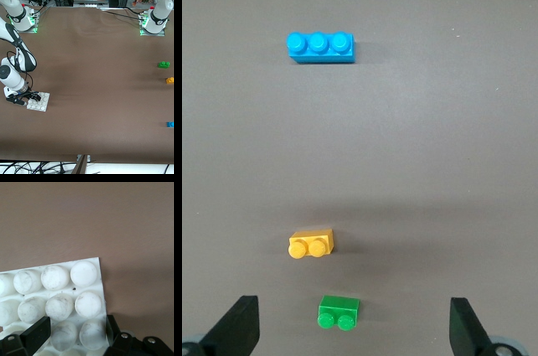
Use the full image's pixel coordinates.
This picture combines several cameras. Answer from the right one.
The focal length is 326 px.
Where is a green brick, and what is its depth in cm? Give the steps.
Position in the image: (338, 313)
Edges: (318, 311), (358, 315)
Apparent size = sqrt((358 - 318)**2 + (315 - 311)**2) = 40 px
Actual size ~ 6.5 cm
Depth = focal length * actual size / apparent size = 326 * 6.5 / 40 = 53.0 cm
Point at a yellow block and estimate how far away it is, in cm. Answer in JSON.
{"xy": [311, 244], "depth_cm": 49.5}
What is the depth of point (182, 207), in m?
0.547
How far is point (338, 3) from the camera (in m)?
0.496
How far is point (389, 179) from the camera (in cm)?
53.2
